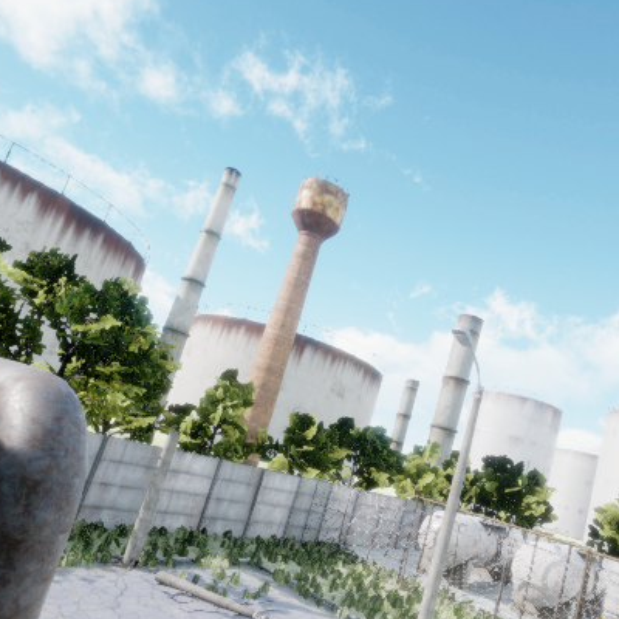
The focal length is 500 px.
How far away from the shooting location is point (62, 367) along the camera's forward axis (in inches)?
863

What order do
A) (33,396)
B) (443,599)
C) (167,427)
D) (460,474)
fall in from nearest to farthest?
(33,396)
(460,474)
(443,599)
(167,427)

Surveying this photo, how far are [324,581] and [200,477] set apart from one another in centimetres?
757

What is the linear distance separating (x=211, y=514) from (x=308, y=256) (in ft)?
173

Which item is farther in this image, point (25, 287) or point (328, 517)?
point (328, 517)

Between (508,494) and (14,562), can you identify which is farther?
(508,494)

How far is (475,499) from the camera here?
4026cm

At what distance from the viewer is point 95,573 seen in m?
15.2

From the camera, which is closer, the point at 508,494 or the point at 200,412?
the point at 200,412

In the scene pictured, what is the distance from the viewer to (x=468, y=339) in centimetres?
1513

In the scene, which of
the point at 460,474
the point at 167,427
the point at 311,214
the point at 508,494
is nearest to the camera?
the point at 460,474

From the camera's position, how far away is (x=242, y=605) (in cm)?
1439

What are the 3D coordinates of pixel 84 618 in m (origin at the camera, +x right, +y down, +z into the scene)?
(-5.45, 7.60, 11.97)

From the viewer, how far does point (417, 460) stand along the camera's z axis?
1619 inches

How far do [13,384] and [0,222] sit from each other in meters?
81.0

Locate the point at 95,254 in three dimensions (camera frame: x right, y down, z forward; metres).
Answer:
(-32.84, -7.67, 84.78)

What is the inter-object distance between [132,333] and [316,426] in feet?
49.3

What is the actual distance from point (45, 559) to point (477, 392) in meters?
14.8

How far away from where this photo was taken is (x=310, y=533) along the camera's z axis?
2858cm

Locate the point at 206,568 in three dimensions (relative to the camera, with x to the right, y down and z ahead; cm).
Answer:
(-388, 1000, 1841)

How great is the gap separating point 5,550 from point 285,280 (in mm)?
69751

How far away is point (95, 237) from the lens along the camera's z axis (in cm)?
8440

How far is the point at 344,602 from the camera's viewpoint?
17.6m
